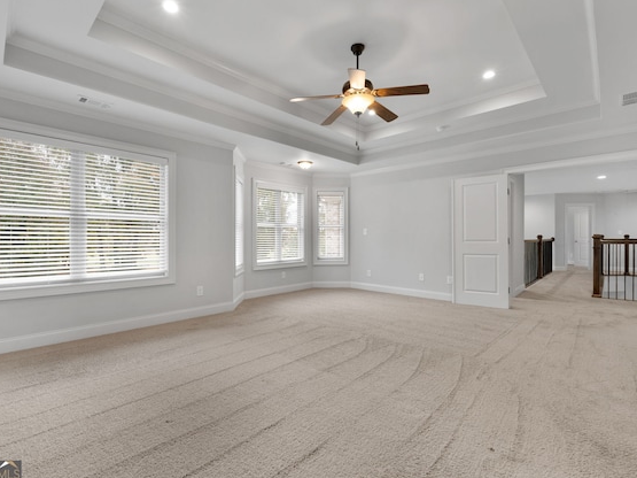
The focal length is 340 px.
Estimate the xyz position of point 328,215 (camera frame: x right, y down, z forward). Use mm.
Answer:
(221, -500, 7194)

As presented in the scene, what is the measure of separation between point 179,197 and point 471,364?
3.87 m

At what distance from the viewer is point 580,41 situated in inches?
108

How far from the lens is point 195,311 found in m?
4.60

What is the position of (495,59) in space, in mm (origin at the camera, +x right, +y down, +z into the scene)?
(1796, -1824, 3446)

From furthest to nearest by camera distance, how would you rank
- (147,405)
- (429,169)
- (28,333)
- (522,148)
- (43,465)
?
(429,169) > (522,148) > (28,333) > (147,405) > (43,465)

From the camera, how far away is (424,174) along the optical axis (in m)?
6.06

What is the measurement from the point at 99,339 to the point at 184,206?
6.05 feet

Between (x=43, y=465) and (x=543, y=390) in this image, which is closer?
(x=43, y=465)

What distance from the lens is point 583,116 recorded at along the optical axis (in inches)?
167

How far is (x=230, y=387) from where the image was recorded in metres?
2.44

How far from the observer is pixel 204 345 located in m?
3.40

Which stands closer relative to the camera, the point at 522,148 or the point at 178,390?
the point at 178,390

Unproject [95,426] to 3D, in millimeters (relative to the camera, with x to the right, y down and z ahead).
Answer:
(-1294, 1091, 1948)

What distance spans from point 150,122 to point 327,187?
12.6ft

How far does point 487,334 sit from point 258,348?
253 centimetres

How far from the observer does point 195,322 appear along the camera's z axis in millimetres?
4336

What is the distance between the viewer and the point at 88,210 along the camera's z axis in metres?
3.69

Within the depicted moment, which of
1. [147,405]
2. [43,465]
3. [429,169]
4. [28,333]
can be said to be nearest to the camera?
[43,465]

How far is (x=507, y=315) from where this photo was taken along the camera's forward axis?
4.73 m

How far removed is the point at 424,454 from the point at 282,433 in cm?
75

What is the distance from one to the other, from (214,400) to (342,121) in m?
4.17
